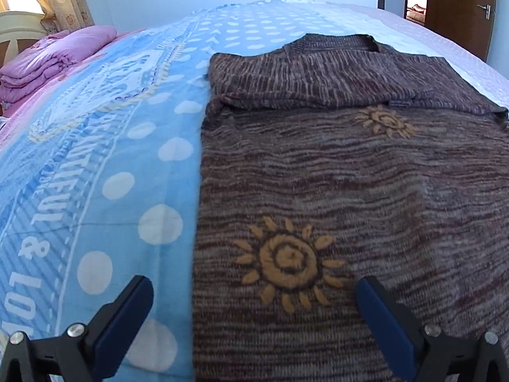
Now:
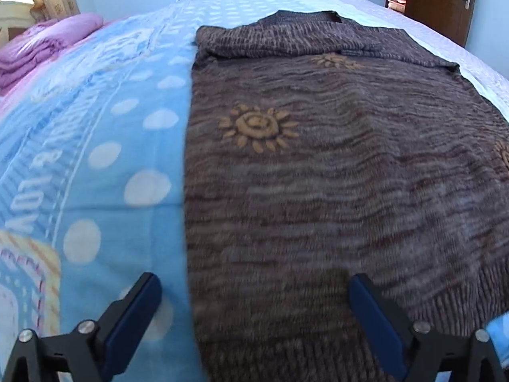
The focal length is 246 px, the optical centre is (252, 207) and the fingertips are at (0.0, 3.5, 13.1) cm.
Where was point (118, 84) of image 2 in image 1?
[113, 141]
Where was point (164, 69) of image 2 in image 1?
[169, 121]
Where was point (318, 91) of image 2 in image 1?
[367, 182]
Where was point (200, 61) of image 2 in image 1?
[212, 118]
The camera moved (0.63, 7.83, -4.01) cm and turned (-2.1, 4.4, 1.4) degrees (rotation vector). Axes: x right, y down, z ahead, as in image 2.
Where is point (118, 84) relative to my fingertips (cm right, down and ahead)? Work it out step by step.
Match in image 1: (113, 141)
Lens distortion: too large to triangulate
Estimated depth ≈ 23.9 cm
Right of the camera ≈ -16.3 cm
Down from the camera ≈ -15.0 cm
From the fingertips = (right, down, depth) - fingertips = (-16.3, -15.0, 23.9) - (0.0, 3.5, 13.1) = (-16.3, -18.5, 10.8) cm
Between the fingers? no
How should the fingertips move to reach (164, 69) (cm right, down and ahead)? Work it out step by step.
Match in image 1: (169, 121)
Lens distortion: too large to triangulate
Estimated depth ≈ 24.8 cm
Right of the camera ≈ -10.5 cm
Down from the camera ≈ -16.6 cm
From the fingertips = (right, down, depth) - fingertips = (-10.5, -16.6, 24.8) - (0.0, 3.5, 13.1) = (-10.5, -20.1, 11.7) cm
Between the fingers? no
